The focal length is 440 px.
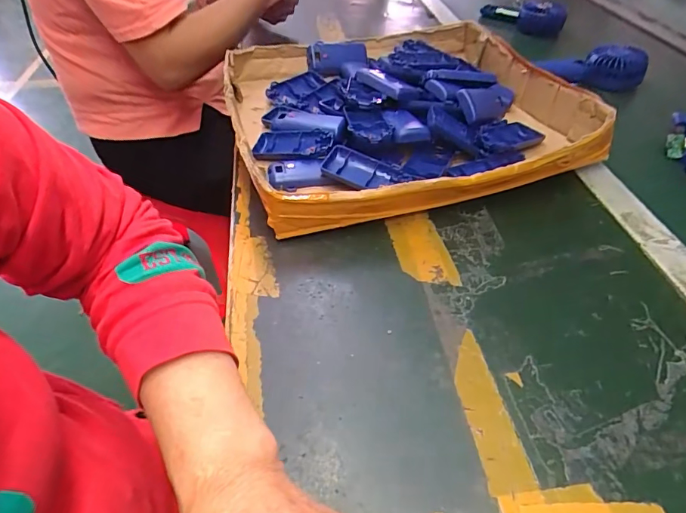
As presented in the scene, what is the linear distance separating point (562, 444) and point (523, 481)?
0.133 ft

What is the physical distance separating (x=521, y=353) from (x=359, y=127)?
1.003ft

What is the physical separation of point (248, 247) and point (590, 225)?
1.123 ft

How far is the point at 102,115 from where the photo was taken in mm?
752

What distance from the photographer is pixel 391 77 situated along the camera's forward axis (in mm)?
559

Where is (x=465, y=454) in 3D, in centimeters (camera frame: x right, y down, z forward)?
(8.2, 13.3, 29.8)

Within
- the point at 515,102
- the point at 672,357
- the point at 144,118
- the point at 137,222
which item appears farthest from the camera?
the point at 144,118

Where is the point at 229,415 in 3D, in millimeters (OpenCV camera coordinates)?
(-61, 86, 238)

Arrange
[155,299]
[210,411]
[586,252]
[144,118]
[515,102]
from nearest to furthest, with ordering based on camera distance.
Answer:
[210,411]
[155,299]
[586,252]
[515,102]
[144,118]

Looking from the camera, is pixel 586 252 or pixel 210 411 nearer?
pixel 210 411

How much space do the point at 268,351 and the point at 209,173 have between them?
51.9 centimetres

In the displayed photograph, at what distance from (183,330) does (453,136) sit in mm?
375

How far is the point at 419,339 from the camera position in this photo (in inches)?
14.17

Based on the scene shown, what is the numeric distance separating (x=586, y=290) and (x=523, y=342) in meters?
0.091

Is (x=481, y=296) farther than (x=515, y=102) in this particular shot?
No

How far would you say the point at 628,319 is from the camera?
0.373m

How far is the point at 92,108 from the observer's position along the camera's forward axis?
2.454ft

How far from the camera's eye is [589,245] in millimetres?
434

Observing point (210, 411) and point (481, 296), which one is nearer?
point (210, 411)

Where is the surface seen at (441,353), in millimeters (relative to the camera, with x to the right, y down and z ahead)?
(78, 77, 351)

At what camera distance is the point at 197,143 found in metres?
0.768

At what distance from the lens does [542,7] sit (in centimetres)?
76.5

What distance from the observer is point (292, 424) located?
0.309 meters
